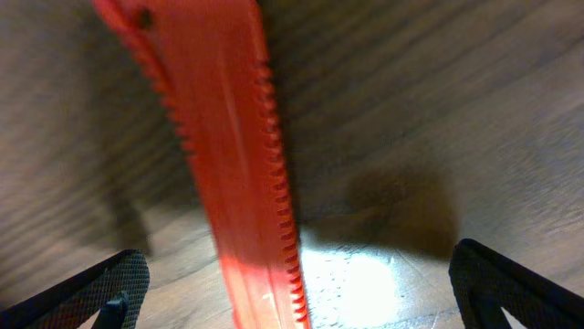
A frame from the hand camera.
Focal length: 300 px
Pixel (482, 164) lies at roughly 90 millimetres from the camera.
The camera's distance to pixel (545, 85) comes out to 83 millimetres.
Pixel (559, 114) has a depth from the camera of 85 millimetres.
The camera's distance to pixel (360, 22) comes out to 81 millimetres.
Relative to the camera, pixel (52, 47) sits at a depth of 87 millimetres.
The camera's distance to pixel (465, 128) comes out to 87 millimetres.
By my estimate, pixel (15, 191) is 101 millimetres from the camera.
